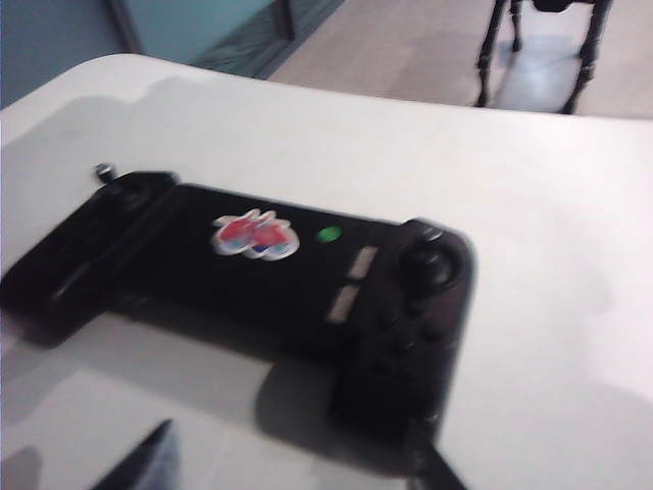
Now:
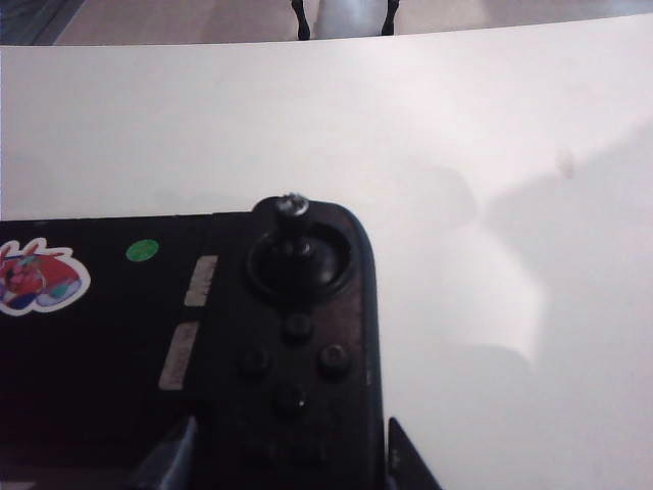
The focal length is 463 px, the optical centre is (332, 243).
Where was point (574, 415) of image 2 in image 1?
out of view
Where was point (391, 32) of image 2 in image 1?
[571, 110]
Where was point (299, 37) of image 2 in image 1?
[478, 102]
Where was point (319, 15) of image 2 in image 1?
[502, 85]
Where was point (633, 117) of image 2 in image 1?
out of view
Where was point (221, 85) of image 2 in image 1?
[433, 134]
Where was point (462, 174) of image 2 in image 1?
[614, 228]
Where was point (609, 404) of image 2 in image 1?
out of view
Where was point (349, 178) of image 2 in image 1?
[519, 213]
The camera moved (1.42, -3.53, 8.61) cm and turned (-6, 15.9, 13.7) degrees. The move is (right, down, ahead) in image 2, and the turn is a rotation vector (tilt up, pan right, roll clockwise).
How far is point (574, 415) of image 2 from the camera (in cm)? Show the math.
Match in image 1: out of view, so can't triangulate
Depth ≈ 14.2 cm
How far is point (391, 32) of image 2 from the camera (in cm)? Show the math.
Match in image 1: (571, 110)
Lens distortion: small
Corrected for the turn = (571, 110) rotated by (6, -15.9, -13.7) degrees = (392, 34)
Disparity in y = 34 - 32 = 2 px, too small to triangulate
Depth ≈ 162.1 cm
